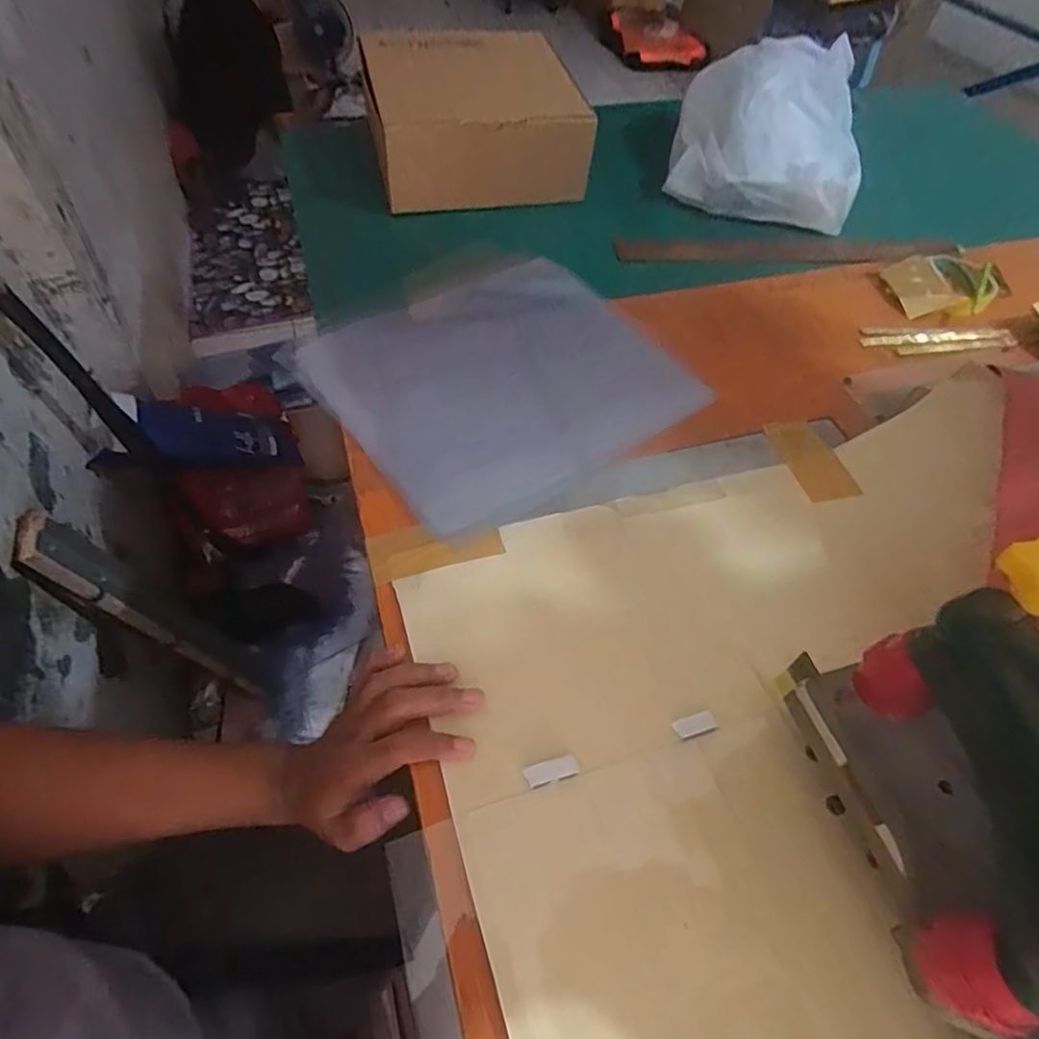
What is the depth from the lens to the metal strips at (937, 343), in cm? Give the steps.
Edges: (859, 341), (1017, 342)
True span across the view ≈ 17.3 cm
Span in the image = √((1017 - 859)² + (342 - 341)²) = 158 px
Focal length ≈ 610 px
Depth = focal length · true span / span in the image = 610 · 17.3 / 158 = 66.8 cm
